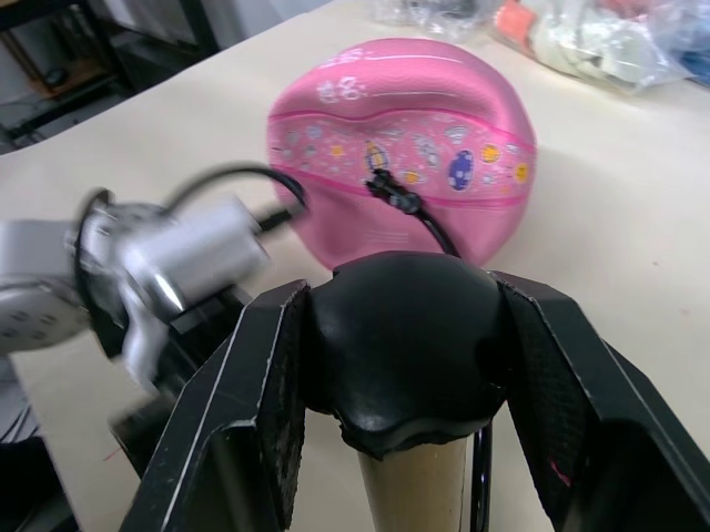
Question: What is the true 3D distance from the surface at x=428, y=183 to the surface at x=575, y=357, in meters?
Answer: 0.219

Question: Please determine how far apart the surface at x=659, y=81 and the surface at x=527, y=358 are. Use meters.
Answer: 0.481

Question: Out of the surface at x=511, y=306 and the surface at x=575, y=357, which is closer in?
Answer: surface at x=575, y=357

Question: Is the surface at x=659, y=81 further away from the camera than the surface at x=134, y=353? Yes or no?
Answer: yes

Question: Can you measure the surface at x=134, y=353 to the surface at x=402, y=105, in meters?
Answer: 0.197

Question: Give me the range from the camera to the surface at x=527, y=358. Use meters.
Answer: 0.075

Question: Give the depth of the surface at x=402, y=105 relative to the camera. Use meters.
Answer: 0.260

Question: what depth is the surface at x=428, y=183 at
Use meters.
Answer: 0.272

